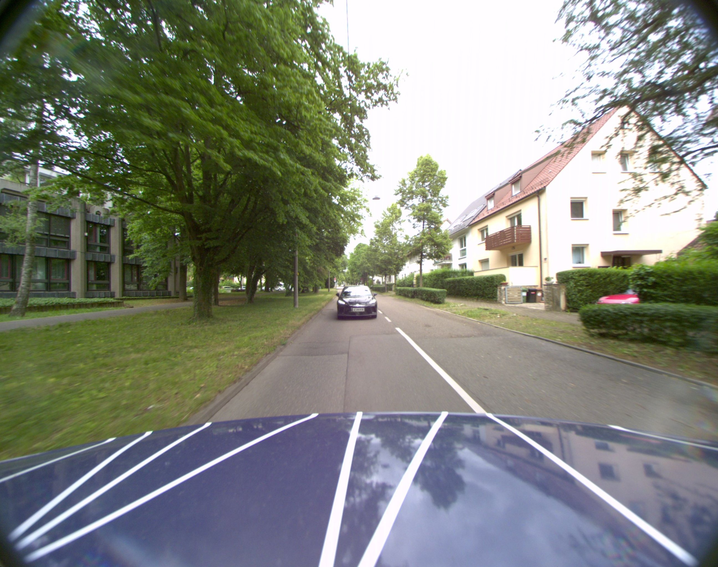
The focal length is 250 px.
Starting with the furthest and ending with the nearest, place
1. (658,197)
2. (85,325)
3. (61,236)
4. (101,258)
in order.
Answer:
(101,258), (61,236), (658,197), (85,325)

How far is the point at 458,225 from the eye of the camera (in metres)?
28.6

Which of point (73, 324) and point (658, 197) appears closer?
point (73, 324)

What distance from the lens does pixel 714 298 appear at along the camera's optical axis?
259 inches

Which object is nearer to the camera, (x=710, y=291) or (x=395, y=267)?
(x=710, y=291)

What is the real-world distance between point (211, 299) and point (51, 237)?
18.1 m

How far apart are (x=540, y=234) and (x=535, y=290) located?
3584 mm

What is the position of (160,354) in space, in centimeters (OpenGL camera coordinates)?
(-479, -163, -604)

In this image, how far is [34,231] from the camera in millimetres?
12550

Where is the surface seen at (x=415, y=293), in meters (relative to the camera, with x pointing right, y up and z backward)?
(4.91, -0.67, -22.36)

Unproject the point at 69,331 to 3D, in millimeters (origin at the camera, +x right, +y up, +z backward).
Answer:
(-10739, -1664, -9306)

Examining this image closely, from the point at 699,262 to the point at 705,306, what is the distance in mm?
1429

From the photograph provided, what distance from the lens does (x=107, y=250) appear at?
70.7ft

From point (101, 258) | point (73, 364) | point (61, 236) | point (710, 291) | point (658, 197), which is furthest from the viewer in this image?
point (101, 258)

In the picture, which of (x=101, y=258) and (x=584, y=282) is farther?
(x=101, y=258)

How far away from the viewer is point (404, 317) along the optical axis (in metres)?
12.1

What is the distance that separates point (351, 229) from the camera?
119 feet

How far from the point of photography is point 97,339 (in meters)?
8.27

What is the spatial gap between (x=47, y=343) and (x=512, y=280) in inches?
822

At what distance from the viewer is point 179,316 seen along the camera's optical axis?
45.2ft

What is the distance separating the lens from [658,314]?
481 centimetres

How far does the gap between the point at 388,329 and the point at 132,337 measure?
8.55 meters

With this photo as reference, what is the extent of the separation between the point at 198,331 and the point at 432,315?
1002cm
